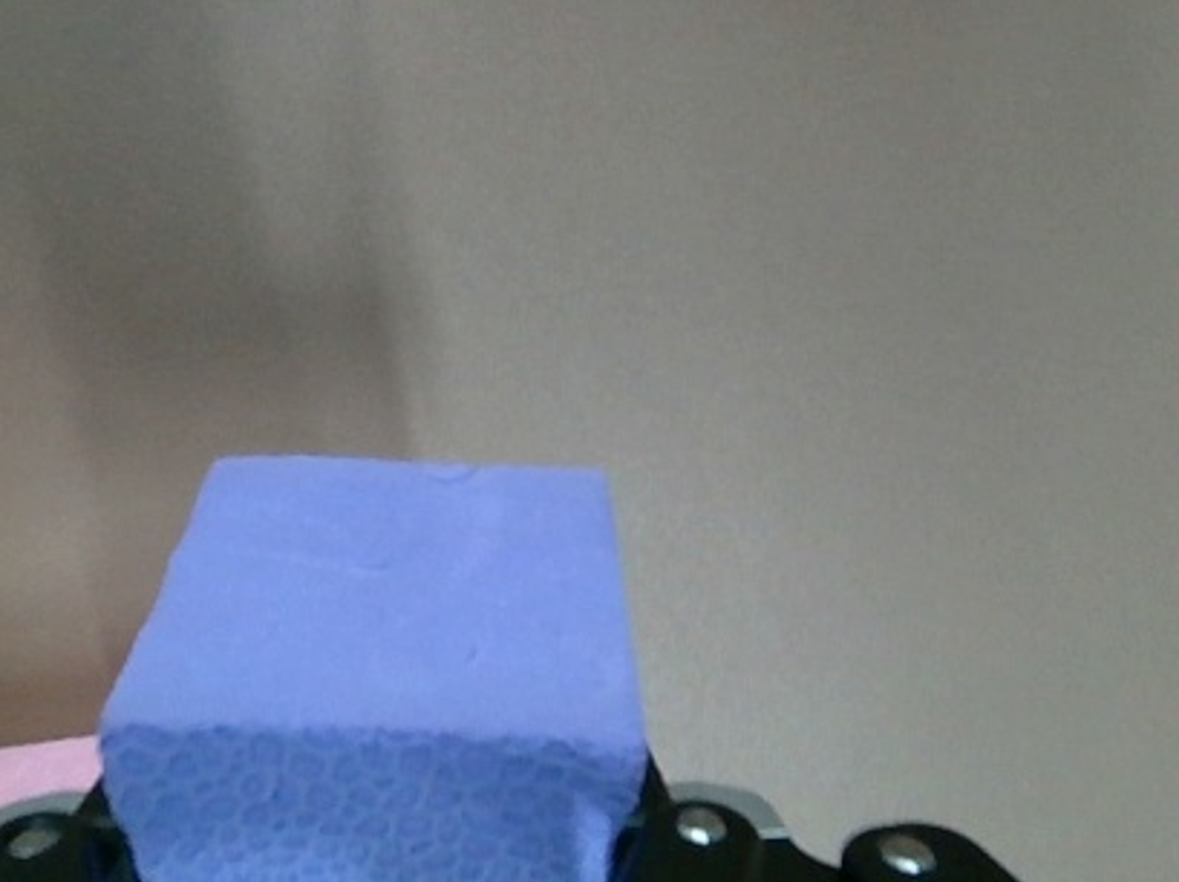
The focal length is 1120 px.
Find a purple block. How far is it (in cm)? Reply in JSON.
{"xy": [376, 742], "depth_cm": 11.3}
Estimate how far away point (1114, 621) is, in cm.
30.2
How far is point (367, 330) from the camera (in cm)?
28.3
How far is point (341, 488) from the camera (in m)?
0.15
